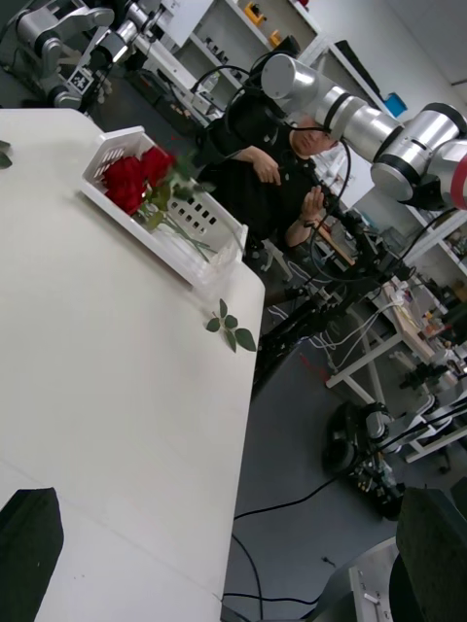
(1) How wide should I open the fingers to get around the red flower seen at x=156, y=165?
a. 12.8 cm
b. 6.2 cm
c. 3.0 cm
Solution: b.
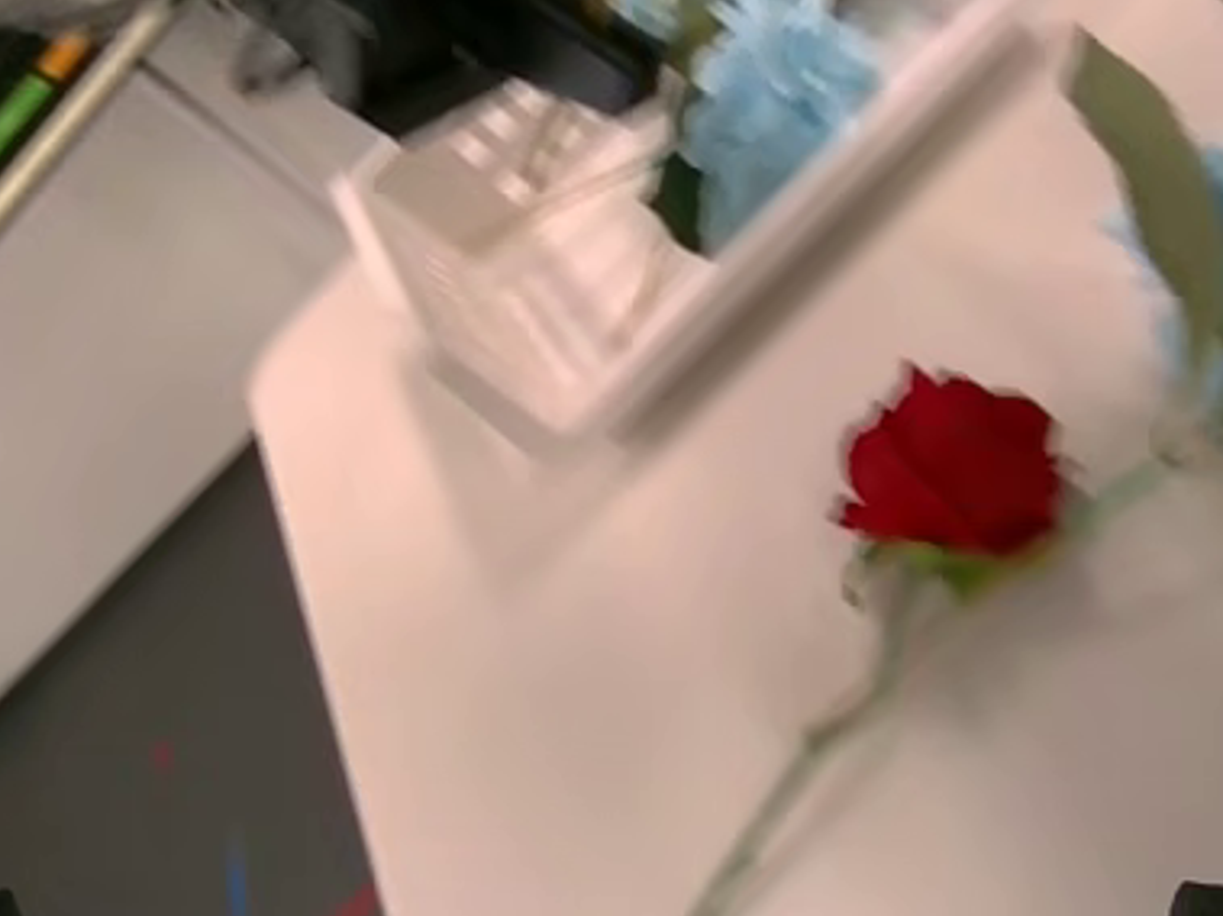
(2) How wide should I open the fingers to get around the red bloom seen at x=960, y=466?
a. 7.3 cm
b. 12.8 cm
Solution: a.
